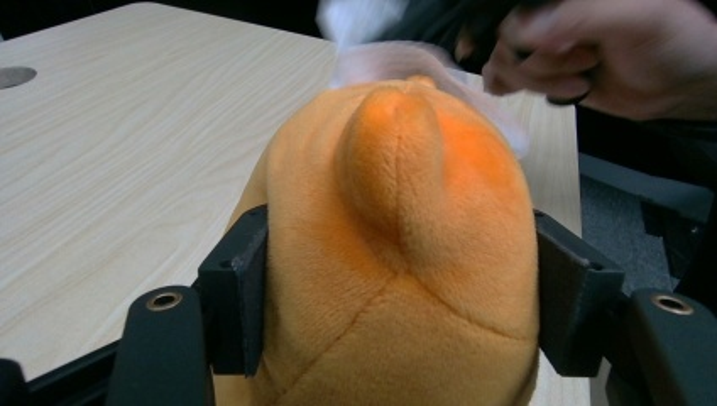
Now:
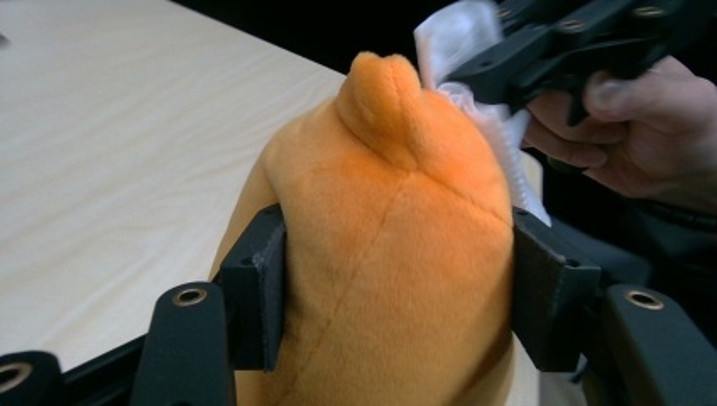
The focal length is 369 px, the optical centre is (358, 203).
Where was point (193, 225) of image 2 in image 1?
[219, 215]
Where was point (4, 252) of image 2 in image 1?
[57, 261]
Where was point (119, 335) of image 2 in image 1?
hidden
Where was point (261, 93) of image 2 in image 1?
[271, 79]
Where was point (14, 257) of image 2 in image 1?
[66, 264]
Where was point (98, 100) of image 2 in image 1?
[121, 112]
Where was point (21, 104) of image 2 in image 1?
[55, 127]
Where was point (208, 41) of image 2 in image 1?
[216, 38]
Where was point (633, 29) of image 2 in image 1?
out of view
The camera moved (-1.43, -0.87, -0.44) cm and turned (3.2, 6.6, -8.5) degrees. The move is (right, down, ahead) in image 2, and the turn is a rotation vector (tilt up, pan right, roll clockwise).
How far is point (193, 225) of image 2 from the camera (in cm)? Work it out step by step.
In image 1: (219, 215)
Lens distortion: small
Corrected for the turn = (219, 215) rotated by (-3.2, -6.6, 8.5) degrees = (166, 212)
Shift in x = 166 - 193 = -27 px
Pixels from centre = 166 - 358 = -192 px
Depth = (focal length * move right - pixels from centre * move ahead) / shift = (369 * (-1.43) - (-192) * (-0.44)) / (-27) = (-527.67 - 84.48) / (-27) = -612.15 / (-27) = 22.7 cm
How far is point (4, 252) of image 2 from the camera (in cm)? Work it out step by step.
In image 1: (57, 261)
Lens distortion: small
Corrected for the turn = (57, 261) rotated by (-3.2, -6.6, 8.5) degrees = (-32, 236)
Shift in x = -32 - 4 = -36 px
Pixels from centre = -32 - 358 = -390 px
Depth = (focal length * move right - pixels from centre * move ahead) / shift = (369 * (-1.43) - (-390) * (-0.44)) / (-36) = (-527.67 - 171.6) / (-36) = -699.27 / (-36) = 19.4 cm
